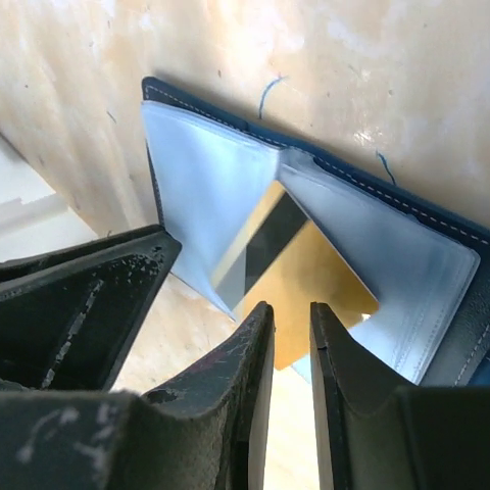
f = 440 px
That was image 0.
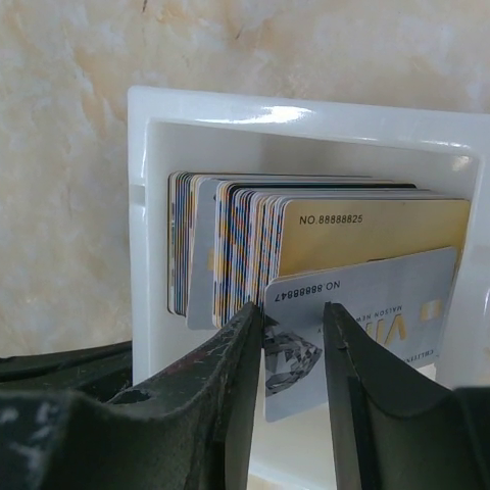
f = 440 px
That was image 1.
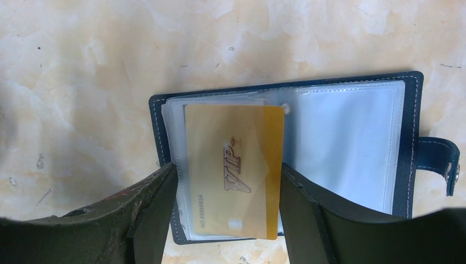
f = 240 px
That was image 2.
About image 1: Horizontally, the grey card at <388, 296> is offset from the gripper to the right.
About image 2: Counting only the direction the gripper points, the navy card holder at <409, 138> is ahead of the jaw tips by 1 centimeter.
